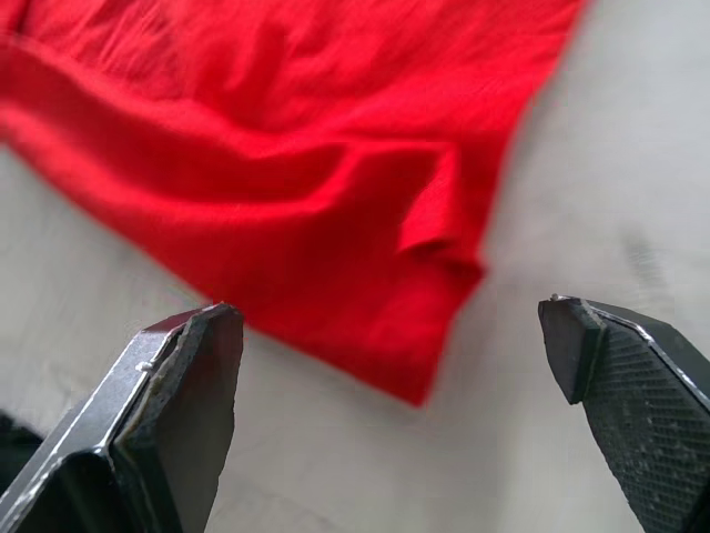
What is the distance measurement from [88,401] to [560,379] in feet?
0.29

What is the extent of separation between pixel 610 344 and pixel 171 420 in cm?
7.5

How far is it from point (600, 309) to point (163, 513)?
83 mm

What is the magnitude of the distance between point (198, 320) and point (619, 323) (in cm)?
7.6

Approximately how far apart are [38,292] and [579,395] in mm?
242

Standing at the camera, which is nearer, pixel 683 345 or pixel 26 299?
pixel 683 345

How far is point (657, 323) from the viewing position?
0.07 m

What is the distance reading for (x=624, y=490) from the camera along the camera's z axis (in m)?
0.07

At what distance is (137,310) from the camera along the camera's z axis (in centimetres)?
19.2

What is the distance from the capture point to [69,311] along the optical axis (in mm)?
209

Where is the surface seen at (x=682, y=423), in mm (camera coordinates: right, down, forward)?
(47, 23, 61)

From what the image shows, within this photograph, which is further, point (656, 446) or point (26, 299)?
point (26, 299)

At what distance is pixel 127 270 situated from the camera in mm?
197

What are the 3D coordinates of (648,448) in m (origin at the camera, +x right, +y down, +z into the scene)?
(0.047, 0.030, 0.069)

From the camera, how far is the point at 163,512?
0.202 ft

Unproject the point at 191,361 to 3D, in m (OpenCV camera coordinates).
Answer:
(-0.026, 0.016, 0.069)

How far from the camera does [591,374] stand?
0.09 meters

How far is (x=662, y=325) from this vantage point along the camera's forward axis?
0.07m

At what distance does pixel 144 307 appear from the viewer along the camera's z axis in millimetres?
189
